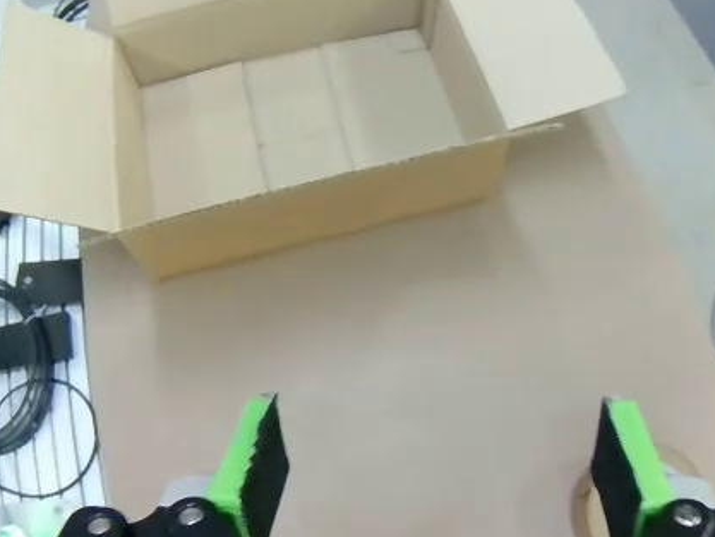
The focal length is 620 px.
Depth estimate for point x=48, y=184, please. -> 475 millimetres
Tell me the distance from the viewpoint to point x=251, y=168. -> 643 millimetres
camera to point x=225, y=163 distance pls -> 647 millimetres
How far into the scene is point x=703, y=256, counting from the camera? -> 1558 millimetres
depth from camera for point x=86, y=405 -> 697 millimetres
